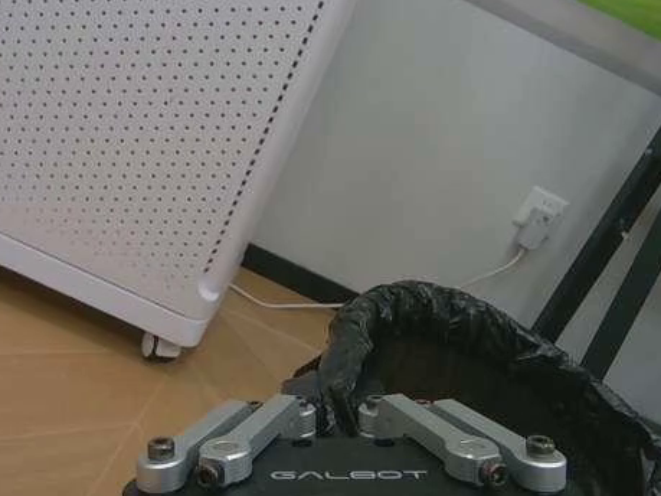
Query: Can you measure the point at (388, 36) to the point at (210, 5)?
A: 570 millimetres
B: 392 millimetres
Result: A: 570 millimetres
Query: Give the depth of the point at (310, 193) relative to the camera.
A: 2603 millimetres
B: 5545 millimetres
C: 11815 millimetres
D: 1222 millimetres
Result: D: 1222 millimetres
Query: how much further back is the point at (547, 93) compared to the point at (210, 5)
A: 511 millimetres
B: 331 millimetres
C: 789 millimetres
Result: A: 511 millimetres
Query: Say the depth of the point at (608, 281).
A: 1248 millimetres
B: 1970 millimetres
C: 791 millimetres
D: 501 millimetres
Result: A: 1248 millimetres
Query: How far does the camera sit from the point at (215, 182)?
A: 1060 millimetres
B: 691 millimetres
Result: B: 691 millimetres
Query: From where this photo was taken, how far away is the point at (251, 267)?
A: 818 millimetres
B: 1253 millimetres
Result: B: 1253 millimetres
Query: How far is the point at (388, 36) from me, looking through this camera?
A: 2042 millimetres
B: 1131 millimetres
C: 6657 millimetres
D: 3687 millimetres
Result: B: 1131 millimetres
